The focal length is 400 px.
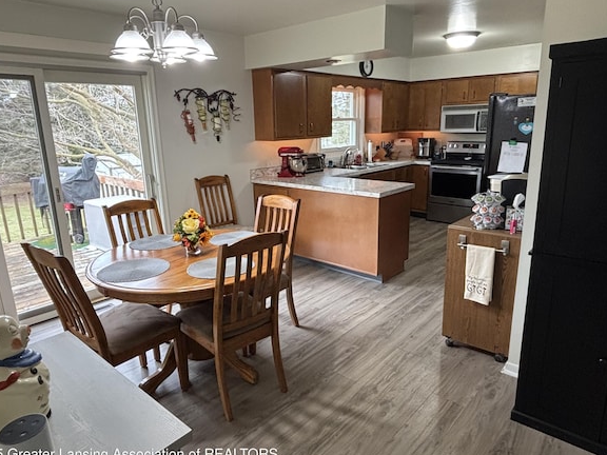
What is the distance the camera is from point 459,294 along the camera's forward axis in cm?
261

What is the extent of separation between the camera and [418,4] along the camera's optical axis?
10.3ft

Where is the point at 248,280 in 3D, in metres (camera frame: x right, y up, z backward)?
(-0.28, -0.27, -2.01)

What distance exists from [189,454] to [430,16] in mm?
3727

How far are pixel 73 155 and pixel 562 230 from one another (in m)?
3.50

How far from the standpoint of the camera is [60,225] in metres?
3.30

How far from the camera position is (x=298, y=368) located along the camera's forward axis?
2.55 metres

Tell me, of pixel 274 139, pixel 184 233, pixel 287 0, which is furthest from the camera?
pixel 274 139

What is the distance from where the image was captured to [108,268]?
2291mm

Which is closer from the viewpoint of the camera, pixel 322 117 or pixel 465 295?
pixel 465 295

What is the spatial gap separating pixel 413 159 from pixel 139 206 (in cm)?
464

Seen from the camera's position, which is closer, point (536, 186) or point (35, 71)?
point (536, 186)

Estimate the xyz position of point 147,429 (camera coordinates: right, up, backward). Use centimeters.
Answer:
(-37, -47, -95)

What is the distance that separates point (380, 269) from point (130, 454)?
308cm

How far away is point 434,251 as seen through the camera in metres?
4.73

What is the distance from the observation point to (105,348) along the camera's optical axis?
1962 millimetres

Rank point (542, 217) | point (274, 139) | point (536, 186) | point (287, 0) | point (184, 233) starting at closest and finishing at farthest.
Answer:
point (542, 217) → point (536, 186) → point (184, 233) → point (287, 0) → point (274, 139)

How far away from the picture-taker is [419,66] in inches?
247

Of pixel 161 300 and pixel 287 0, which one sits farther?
pixel 287 0

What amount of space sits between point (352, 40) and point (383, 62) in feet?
9.01

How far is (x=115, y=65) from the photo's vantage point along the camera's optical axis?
3320 millimetres

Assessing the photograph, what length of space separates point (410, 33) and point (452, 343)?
2.57 m

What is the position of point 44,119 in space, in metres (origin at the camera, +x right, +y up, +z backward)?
(-1.99, 0.83, -3.10)
